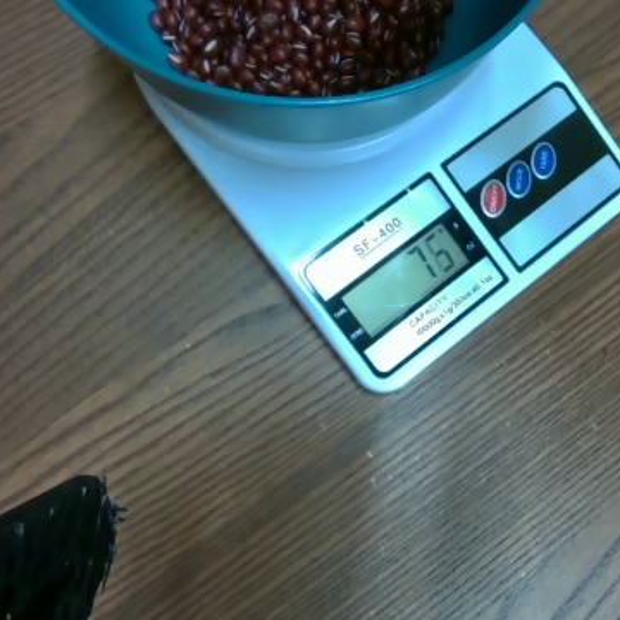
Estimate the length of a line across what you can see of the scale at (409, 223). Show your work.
Physical span ≈ 15.1 cm
Opposite edges: (258, 246), (535, 36)
Span in pixels = √((535 - 258)² + (246 - 36)²) = 348 px
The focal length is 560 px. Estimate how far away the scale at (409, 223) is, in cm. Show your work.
Depth = focal length × physical span / span in pixels = 560 × 15.1 / 348 = 24.3 cm
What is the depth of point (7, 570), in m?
0.070
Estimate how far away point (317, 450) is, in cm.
22.8
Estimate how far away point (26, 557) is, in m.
0.074
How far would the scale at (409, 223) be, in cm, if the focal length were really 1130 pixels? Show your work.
Depth = focal length × physical span / span in pixels = 1130 × 15.1 / 348 = 49.0 cm
